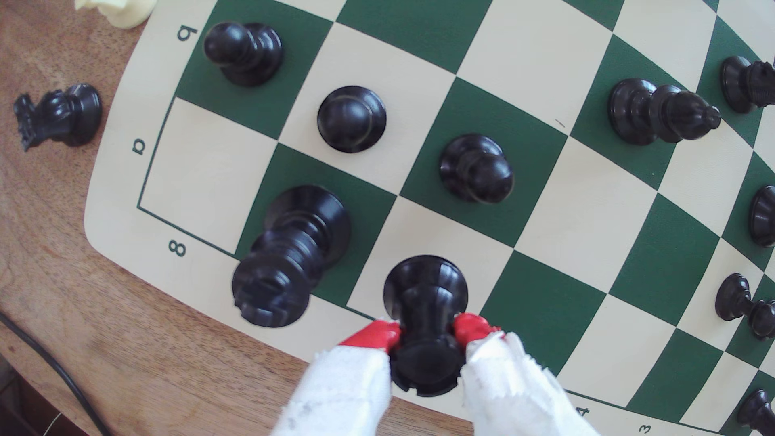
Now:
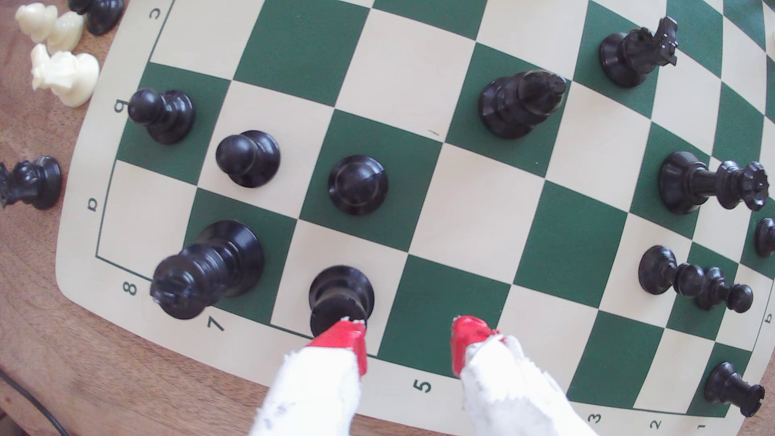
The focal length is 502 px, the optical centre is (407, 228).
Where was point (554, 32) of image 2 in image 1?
[687, 41]
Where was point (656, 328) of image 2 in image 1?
[717, 351]
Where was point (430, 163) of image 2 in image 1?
[552, 155]
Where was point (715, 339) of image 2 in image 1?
[758, 367]
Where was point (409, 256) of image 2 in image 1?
[514, 252]
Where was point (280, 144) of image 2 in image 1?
[387, 107]
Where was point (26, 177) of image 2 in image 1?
[56, 111]
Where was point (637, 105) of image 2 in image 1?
[744, 132]
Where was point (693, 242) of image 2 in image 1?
[764, 275]
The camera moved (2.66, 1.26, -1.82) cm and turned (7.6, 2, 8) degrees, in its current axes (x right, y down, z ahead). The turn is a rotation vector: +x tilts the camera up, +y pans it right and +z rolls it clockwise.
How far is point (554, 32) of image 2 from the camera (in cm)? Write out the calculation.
Same point in image 1: (687, 41)
Lens distortion: too large to triangulate
Depth ≈ 15.2 cm
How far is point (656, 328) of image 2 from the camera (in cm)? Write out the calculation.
Same point in image 1: (717, 351)
Lens distortion: too large to triangulate
Depth ≈ 17.2 cm
